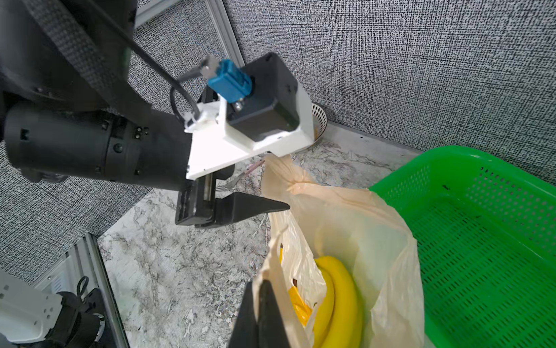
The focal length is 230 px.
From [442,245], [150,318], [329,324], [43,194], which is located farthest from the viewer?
[43,194]

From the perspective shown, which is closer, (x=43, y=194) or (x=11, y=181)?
(x=11, y=181)

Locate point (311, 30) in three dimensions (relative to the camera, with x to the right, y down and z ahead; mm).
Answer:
(83, -337, 566)

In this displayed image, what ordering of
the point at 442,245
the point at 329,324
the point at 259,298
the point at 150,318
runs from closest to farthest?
the point at 259,298 < the point at 329,324 < the point at 442,245 < the point at 150,318

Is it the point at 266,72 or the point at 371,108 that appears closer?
the point at 266,72

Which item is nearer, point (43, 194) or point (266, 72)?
point (266, 72)

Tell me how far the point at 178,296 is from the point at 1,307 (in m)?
0.27

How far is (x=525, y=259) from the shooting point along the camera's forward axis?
39.1 cm

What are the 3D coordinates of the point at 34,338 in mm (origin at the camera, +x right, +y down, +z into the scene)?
(-422, 265, 364)

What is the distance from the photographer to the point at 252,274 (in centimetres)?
48.6

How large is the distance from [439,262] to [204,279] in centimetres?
45.7

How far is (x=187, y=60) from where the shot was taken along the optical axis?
72.0cm

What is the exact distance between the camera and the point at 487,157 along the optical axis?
39.0 cm

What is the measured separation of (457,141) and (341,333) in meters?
0.44

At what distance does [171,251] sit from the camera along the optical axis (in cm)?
56.6

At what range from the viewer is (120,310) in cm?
50.5

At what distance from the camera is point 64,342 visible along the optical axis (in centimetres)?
40.6

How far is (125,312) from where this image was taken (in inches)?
19.65

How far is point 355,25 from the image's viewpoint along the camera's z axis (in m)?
0.49

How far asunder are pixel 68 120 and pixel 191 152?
0.231ft

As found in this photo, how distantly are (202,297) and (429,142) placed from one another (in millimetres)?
593

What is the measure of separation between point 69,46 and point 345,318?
0.32 meters

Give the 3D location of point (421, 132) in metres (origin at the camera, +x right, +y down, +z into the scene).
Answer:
(0.320, -0.089, 0.535)
